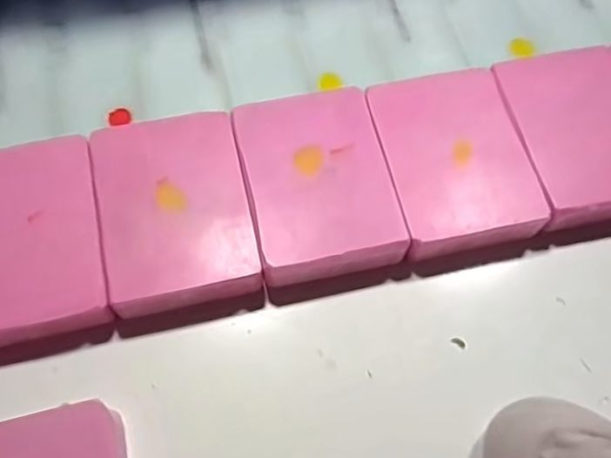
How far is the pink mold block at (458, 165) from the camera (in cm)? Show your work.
Edge pixels: (437, 74), (482, 246)
Actual size ≈ 7.6 cm
Apparent size = √((482 − 437)² + (246 − 74)²) = 178 px
Focal length ≈ 610 px
Depth = focal length × actual size ÷ apparent size = 610 × 7.6 ÷ 178 = 26.0 cm
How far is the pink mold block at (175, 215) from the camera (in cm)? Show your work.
Edge pixels: (158, 119), (190, 306)
Actual size ≈ 7.6 cm
Apparent size = √((190 − 158)² + (306 − 119)²) = 190 px
Depth = focal length × actual size ÷ apparent size = 610 × 7.6 ÷ 190 = 24.4 cm
